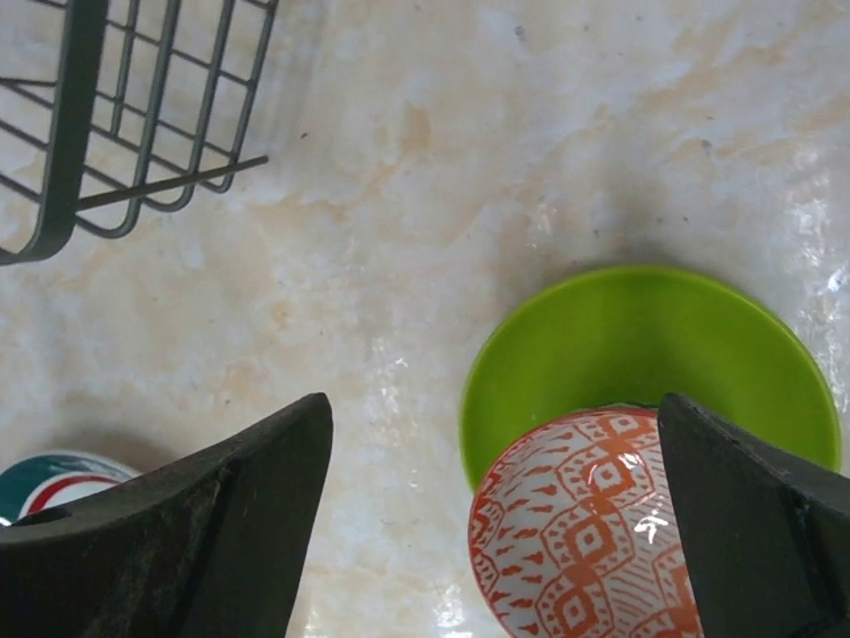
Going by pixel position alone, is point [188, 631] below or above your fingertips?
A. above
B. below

B

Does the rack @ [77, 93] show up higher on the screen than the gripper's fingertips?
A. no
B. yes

B

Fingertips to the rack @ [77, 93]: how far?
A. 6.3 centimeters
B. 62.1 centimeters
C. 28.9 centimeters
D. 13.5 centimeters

D

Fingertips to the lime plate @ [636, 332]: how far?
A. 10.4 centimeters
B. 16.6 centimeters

A

